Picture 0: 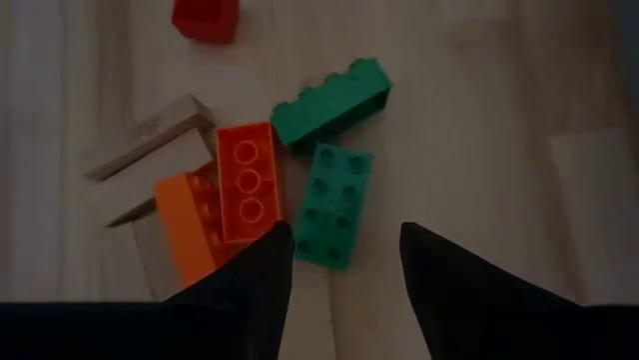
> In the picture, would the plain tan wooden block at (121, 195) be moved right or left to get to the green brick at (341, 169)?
right
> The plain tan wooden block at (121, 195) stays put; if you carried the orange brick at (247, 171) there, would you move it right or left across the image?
left
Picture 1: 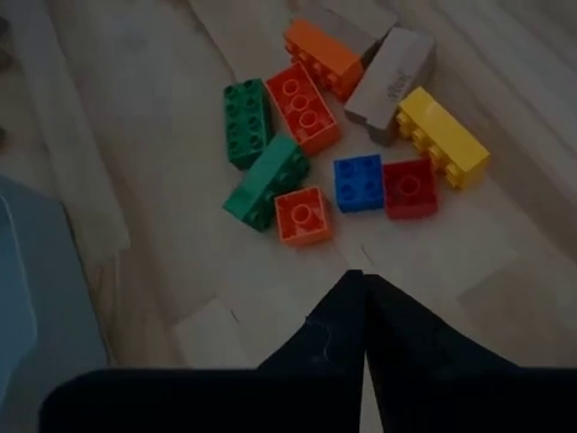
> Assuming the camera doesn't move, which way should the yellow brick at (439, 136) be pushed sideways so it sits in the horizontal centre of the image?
left
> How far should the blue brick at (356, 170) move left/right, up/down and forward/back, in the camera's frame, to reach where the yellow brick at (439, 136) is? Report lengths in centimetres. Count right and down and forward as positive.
5.0, -1.8, -2.0
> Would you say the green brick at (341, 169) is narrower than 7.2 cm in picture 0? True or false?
true
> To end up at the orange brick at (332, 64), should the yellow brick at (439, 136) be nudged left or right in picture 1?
left
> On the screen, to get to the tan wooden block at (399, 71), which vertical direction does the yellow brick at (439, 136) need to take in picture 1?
up
